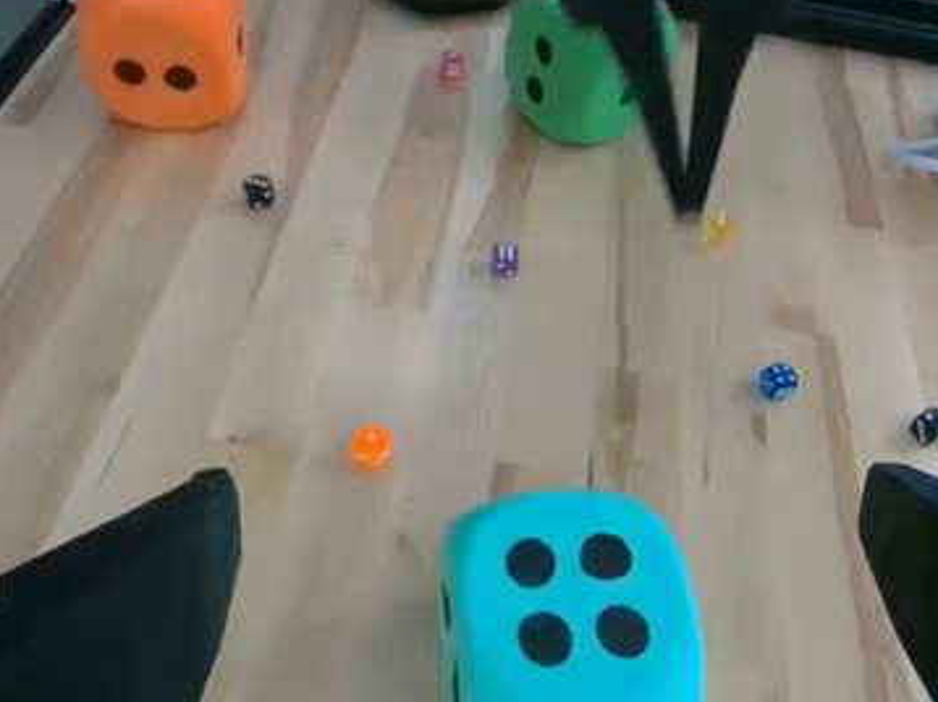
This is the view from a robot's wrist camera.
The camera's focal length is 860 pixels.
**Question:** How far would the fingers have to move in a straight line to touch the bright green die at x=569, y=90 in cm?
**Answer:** 44.1cm

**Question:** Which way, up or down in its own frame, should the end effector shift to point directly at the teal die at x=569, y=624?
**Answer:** down

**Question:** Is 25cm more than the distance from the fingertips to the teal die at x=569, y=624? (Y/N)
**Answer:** Y

